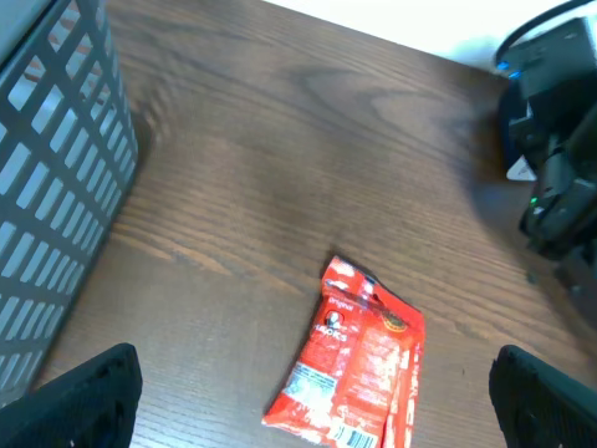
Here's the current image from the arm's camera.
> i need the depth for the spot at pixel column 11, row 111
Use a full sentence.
Relative to the camera, the spot at pixel column 11, row 111 sits at a depth of 7.2 inches.
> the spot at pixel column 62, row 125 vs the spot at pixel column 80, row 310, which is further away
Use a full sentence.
Between the spot at pixel column 62, row 125 and the spot at pixel column 80, row 310, the greater distance from the camera belongs to the spot at pixel column 80, row 310.
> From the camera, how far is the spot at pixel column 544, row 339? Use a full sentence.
Along the camera's viewing axis, the spot at pixel column 544, row 339 is 17.1 inches out.
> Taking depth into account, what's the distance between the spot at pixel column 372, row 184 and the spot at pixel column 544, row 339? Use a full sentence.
The real-world distance between the spot at pixel column 372, row 184 and the spot at pixel column 544, row 339 is approximately 10.1 inches.
